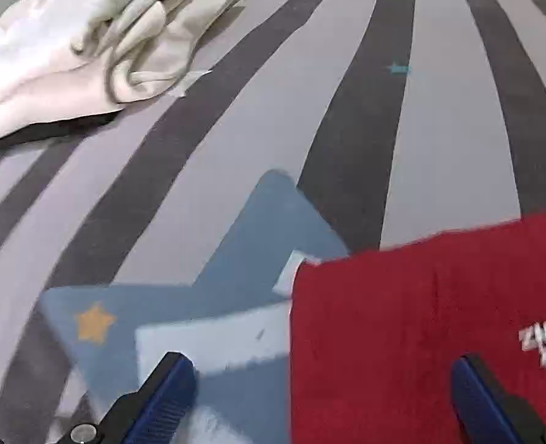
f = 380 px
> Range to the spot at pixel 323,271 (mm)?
110 mm
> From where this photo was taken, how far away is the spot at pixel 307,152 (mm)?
148 mm
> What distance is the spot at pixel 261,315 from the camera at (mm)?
105 mm
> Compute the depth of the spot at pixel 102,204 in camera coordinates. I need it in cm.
14.9 cm
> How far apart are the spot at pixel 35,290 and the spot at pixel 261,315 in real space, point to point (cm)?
9.2 cm
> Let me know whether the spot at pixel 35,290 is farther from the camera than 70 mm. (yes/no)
Yes
